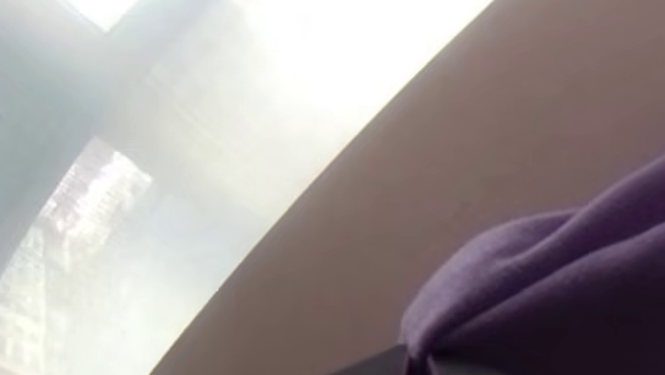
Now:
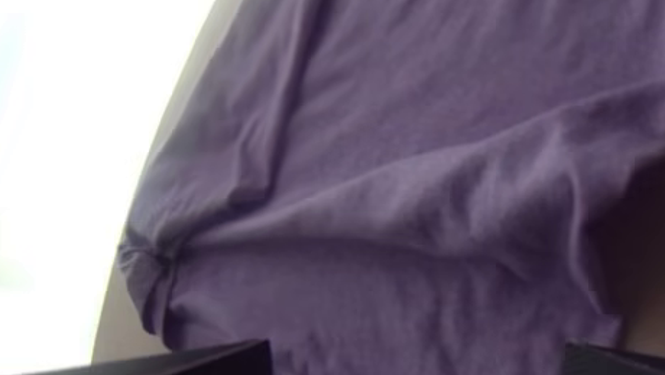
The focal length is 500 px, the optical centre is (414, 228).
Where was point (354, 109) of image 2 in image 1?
[646, 158]
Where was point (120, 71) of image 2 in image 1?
[359, 15]
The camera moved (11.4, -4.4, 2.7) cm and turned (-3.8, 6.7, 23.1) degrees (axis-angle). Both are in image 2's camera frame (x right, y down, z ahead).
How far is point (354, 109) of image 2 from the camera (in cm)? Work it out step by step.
In image 1: (646, 158)
Lens distortion: too large to triangulate
Depth ≈ 27.3 cm
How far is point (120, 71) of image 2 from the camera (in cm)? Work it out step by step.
In image 1: (359, 15)
Lens distortion: too large to triangulate
Depth ≈ 48.2 cm
